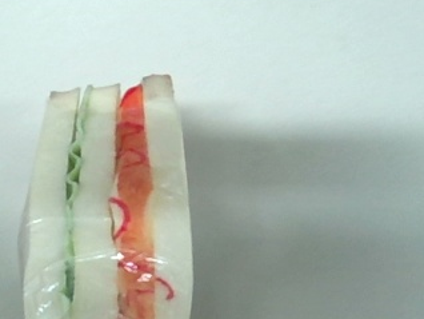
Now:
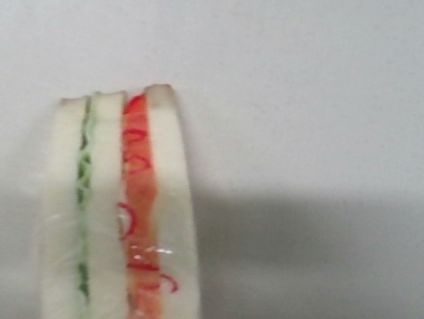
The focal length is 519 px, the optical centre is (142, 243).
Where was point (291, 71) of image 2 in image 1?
[370, 8]
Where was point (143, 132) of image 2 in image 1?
moved
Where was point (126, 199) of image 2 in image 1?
moved
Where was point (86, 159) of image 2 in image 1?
moved
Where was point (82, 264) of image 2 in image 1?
moved
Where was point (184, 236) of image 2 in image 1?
moved
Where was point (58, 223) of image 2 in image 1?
moved
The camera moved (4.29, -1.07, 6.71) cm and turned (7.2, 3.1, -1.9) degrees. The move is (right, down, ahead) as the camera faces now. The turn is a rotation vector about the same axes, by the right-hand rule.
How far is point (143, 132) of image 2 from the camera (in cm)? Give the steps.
Match in image 1: it moved, so can't triangulate
Depth by eye ≈ 19.3 cm
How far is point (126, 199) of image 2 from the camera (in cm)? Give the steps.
Match in image 1: it moved, so can't triangulate
Depth by eye ≈ 17.5 cm
